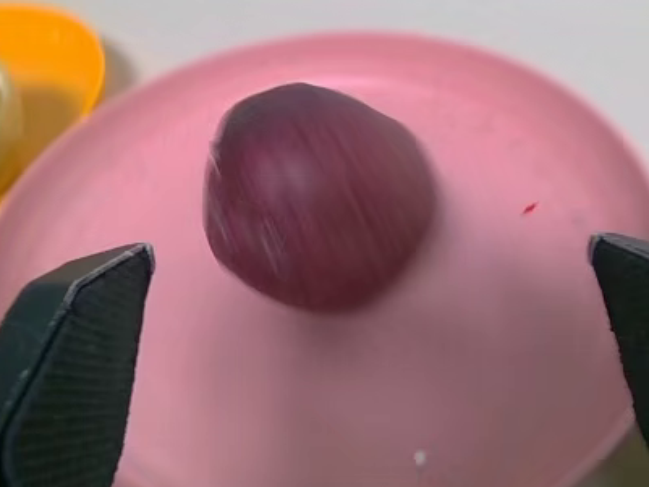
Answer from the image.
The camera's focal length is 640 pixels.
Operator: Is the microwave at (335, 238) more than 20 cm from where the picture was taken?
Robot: Not in this picture
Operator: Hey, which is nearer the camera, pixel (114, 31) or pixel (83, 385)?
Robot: Pixel (83, 385)
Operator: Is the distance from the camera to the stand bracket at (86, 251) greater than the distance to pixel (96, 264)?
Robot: No stand bracket visible
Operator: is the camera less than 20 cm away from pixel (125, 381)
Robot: Yep
